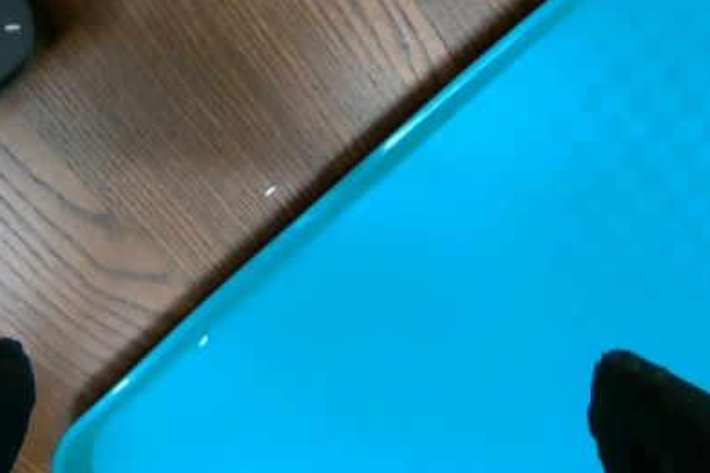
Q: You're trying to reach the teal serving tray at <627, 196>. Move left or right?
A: right
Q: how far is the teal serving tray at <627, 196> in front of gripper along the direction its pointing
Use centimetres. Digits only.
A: 17.4
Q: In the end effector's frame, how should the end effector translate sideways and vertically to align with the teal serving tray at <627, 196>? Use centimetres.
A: right: 15.0, then down: 6.5
